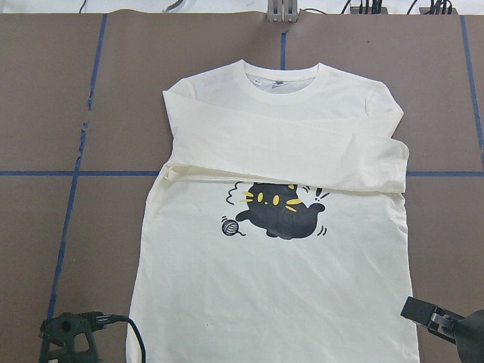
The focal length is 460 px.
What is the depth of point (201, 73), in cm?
97.8
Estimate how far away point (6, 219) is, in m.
0.86
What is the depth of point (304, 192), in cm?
88.7
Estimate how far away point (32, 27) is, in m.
1.03
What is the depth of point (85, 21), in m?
1.03
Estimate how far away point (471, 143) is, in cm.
93.2
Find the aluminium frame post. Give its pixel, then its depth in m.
(282, 7), 0.991 m
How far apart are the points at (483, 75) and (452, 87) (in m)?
0.07
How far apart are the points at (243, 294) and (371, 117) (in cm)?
44.0
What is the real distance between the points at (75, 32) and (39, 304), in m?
0.61
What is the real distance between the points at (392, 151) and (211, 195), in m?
0.36
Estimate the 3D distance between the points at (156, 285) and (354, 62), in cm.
61.9
